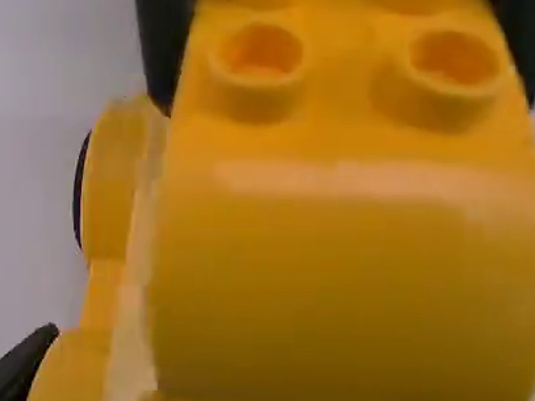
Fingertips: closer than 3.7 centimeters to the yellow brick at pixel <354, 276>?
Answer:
No.
